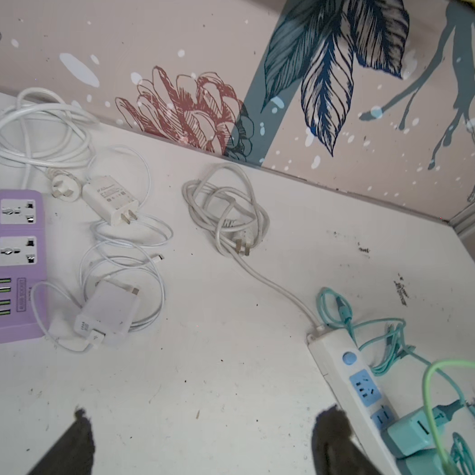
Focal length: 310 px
[request] Using pixel coordinates with the origin at the top-left corner, does the blue socket have a larger x value than the purple strip?
A: yes
B: no
[reply] A
[request] To switch this shot from landscape to portrait, suppose you rotate it a quarter turn to the right, clockwise. Would the blue socket then sit below or above the purple strip?
A: above
B: below
[reply] B
[request] If this image loads line by line from the top down, which of the blue socket or the purple strip appears on screen first?
A: the blue socket
B: the purple strip
[reply] B
